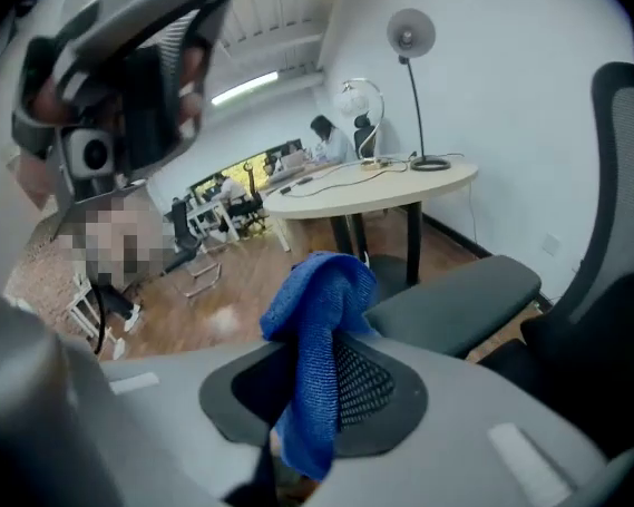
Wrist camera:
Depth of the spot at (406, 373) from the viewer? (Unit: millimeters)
53 mm
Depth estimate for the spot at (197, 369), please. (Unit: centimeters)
5.3 cm
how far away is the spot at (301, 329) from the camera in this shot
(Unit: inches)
3.7 in
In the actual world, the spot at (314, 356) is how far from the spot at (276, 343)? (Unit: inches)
0.9 in
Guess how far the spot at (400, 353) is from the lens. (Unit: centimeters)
6.7 cm
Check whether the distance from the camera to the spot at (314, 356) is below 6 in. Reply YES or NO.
YES
